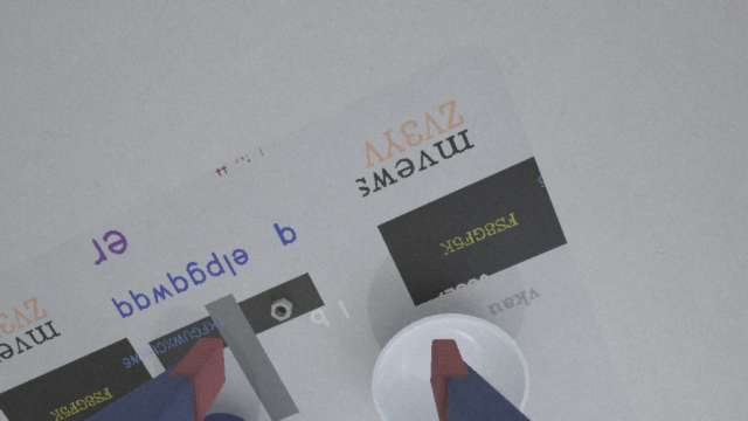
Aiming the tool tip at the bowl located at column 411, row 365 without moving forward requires two inches to the right and four inches down.
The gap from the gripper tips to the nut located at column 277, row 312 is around eight inches.
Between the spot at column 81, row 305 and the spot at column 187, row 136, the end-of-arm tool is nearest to the spot at column 187, row 136.
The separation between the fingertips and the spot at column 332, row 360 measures nine inches.
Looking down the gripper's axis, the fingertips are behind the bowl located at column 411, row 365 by seven inches.
